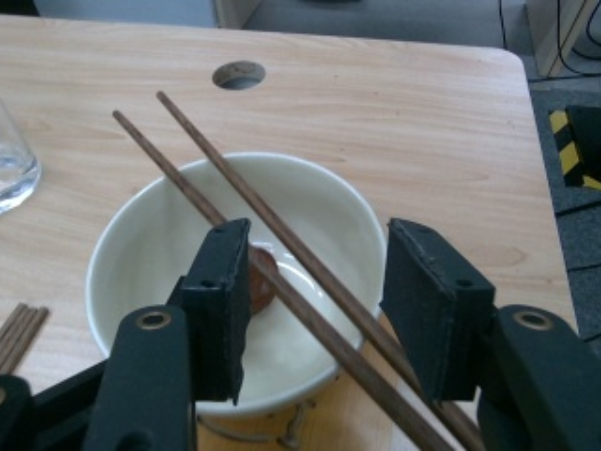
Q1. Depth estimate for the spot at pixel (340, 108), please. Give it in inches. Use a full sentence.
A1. From the viewpoint of this photo, the spot at pixel (340, 108) is 13.3 inches away.

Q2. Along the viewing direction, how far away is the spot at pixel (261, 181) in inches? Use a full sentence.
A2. The distance from the camera to the spot at pixel (261, 181) comes out to 8.1 inches.

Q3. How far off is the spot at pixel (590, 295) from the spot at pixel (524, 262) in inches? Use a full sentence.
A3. Measured point to point, the spot at pixel (524, 262) and the spot at pixel (590, 295) are 32.8 inches apart.

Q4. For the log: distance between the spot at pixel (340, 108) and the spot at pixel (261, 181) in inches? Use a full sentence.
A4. The spot at pixel (340, 108) and the spot at pixel (261, 181) sit about 6.3 inches from each other.

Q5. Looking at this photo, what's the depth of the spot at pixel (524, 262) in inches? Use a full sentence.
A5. The z-distance from the camera to the spot at pixel (524, 262) is 9.4 inches.

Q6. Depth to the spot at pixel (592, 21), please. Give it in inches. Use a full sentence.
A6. The distance from the camera to the spot at pixel (592, 21) comes out to 58.0 inches.

